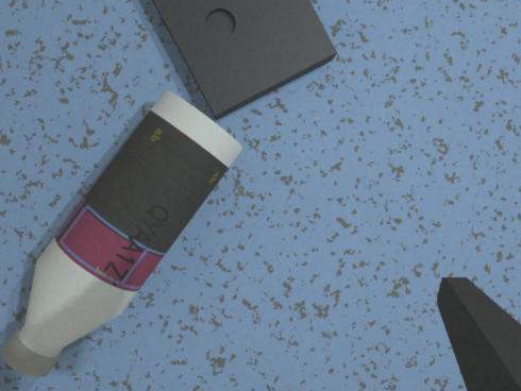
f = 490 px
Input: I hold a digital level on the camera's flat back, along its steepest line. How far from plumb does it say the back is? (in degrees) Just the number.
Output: 87
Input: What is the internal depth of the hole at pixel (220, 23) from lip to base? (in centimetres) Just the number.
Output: 0.4
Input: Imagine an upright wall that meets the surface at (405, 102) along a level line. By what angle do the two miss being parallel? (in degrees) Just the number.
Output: 90
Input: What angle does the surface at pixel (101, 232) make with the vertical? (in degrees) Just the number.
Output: 81
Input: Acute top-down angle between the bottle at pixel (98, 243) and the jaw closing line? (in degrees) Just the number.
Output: 54
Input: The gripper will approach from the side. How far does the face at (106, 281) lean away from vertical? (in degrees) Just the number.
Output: 62
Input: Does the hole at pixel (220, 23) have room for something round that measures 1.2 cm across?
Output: Yes.
